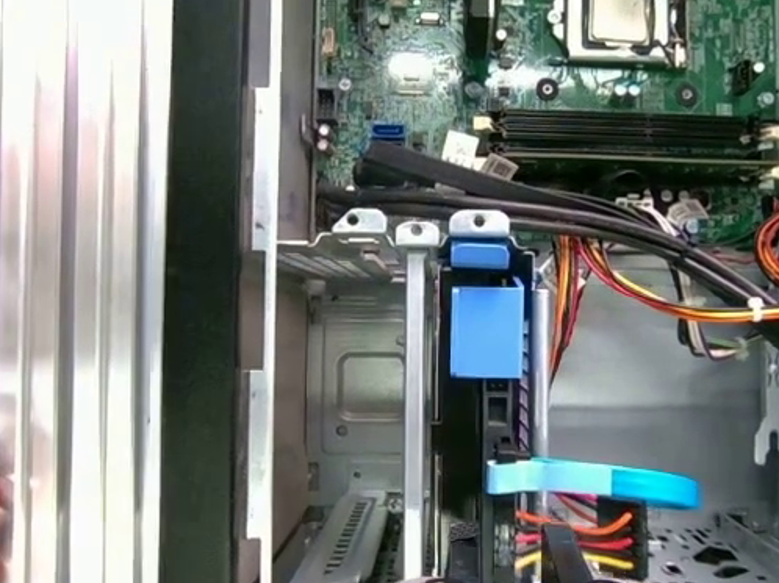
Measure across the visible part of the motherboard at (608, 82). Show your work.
Real size ≈ 24.4 cm
Edge pixels: (316, 82), (776, 82)
Apparent size = 776 - 316 = 460 px
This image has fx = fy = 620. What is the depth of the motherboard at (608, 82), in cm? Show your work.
Distance from the camera = focal length * real size / apparent size = 620 * 24.4 / 460 = 32.9 cm
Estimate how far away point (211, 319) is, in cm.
15.7
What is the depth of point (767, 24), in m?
0.332
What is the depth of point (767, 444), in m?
0.281
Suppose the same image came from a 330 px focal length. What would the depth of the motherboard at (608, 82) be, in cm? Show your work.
Distance from the camera = focal length * real size / apparent size = 330 * 24.4 / 460 = 17.5 cm
